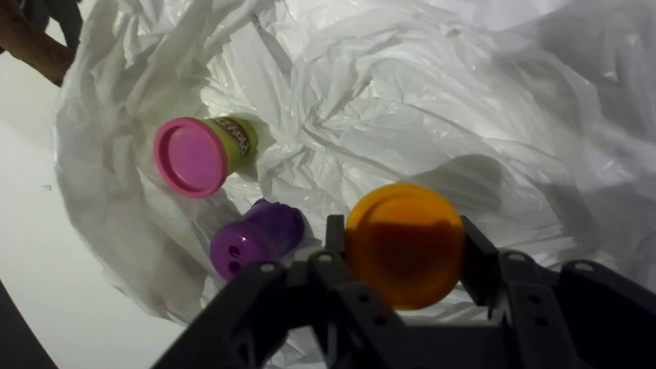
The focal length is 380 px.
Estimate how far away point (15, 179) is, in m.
0.382
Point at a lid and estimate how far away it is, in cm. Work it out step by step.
Location: (405, 205)
Endpoints: (359, 202), (455, 285)
Size in pixels = sqrt((455 - 359)^2 + (285 - 202)^2) = 127 px
True size ≈ 5.0 cm
Depth = focal length * true size / size in pixels = 380 * 5.0 / 127 = 15.0 cm
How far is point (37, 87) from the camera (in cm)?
32.9
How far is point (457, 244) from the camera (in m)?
0.150
